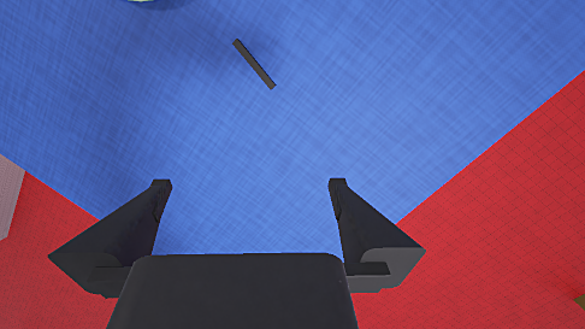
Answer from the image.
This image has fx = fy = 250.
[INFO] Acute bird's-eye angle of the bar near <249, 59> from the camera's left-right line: 50 degrees
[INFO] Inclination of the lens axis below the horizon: 67 degrees
